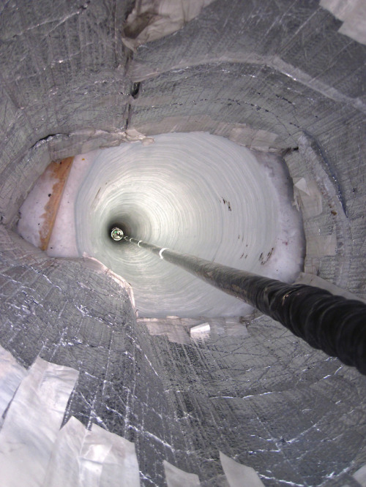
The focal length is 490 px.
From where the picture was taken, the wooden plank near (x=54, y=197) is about 1.58m away.
